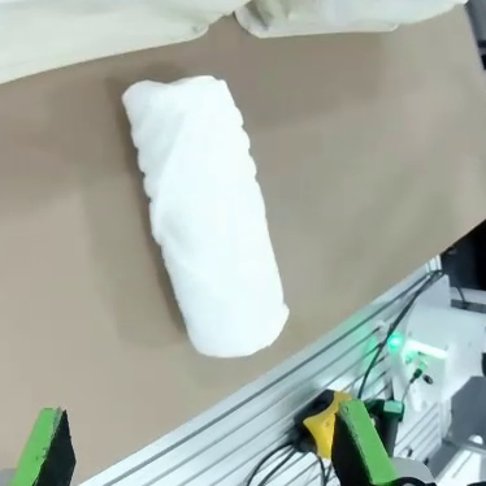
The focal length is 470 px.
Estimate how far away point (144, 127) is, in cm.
31.1
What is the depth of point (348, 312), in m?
0.503
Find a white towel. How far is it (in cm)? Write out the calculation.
Pixel: (209, 225)
Edges: (177, 81), (239, 355)
Span in pixels = √((239 − 177)² + (355 − 81)²) = 281 px
True span ≈ 20.1 cm
Distance from the camera = focal length × true span / span in pixels = 470 × 20.1 / 281 = 33.6 cm
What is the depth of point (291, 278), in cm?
44.8
